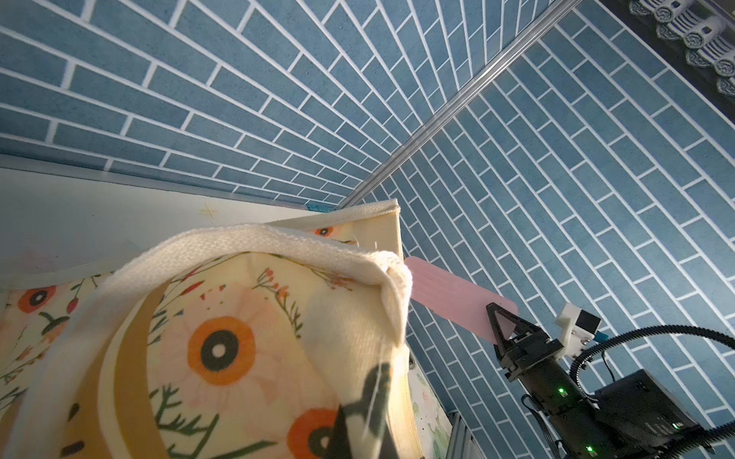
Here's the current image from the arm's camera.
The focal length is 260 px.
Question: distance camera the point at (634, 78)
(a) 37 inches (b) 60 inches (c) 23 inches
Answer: c

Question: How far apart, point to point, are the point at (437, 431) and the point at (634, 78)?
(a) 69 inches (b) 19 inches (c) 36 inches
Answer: c

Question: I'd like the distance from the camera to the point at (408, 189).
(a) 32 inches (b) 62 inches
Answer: a

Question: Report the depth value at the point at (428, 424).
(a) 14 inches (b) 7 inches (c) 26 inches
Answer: c

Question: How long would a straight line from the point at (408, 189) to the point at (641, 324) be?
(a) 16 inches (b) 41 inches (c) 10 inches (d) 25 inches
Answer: d

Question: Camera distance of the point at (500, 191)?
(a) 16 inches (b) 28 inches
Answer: b

